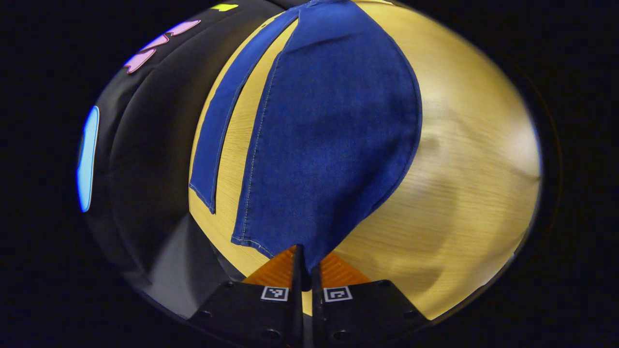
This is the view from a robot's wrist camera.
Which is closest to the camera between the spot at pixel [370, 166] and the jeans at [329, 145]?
It looks like the spot at pixel [370, 166] is nearer.
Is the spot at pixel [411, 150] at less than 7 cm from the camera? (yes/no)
no
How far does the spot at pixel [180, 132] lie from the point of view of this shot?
I'd estimate 34.6 cm.
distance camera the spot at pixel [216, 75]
That's 37.8 cm.
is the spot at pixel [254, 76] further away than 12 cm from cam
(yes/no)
yes
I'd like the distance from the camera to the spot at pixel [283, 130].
I'd say 16.9 cm.
